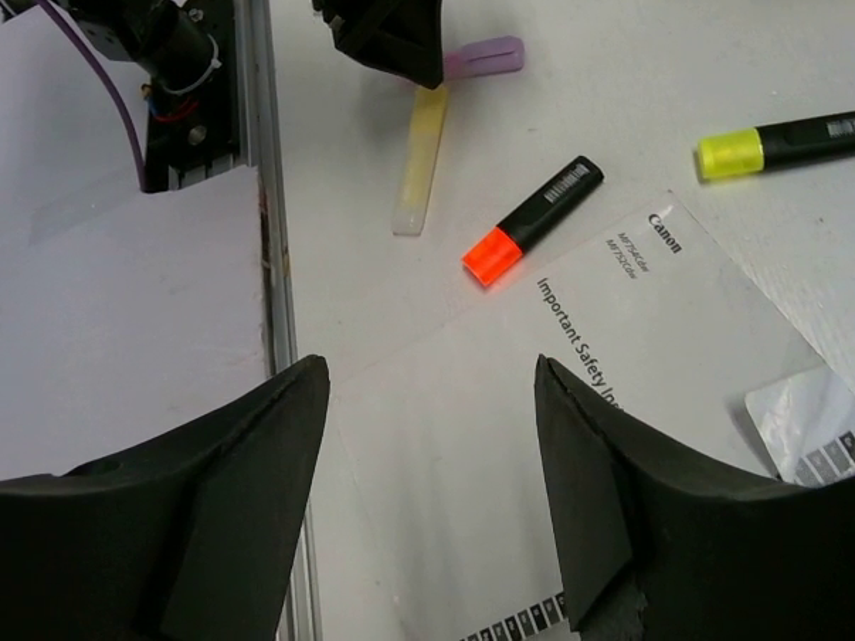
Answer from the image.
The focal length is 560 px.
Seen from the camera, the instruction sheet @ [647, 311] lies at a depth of 31.6 cm.
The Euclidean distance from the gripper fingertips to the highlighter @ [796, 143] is 28.2 cm.
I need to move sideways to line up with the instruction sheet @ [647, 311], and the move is 11.5 cm to the right.
